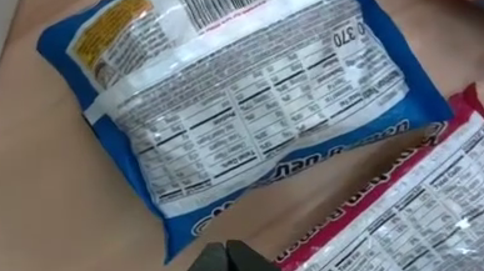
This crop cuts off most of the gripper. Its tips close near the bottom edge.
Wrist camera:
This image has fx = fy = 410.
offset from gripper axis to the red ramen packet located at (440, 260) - Right by 9.9 centimetres and down by 3.2 centimetres
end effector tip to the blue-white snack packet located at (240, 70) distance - 8.3 centimetres
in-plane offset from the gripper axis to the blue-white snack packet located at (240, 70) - Right by 1.2 centimetres and up by 4.4 centimetres
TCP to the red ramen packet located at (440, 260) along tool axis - 5.4 centimetres
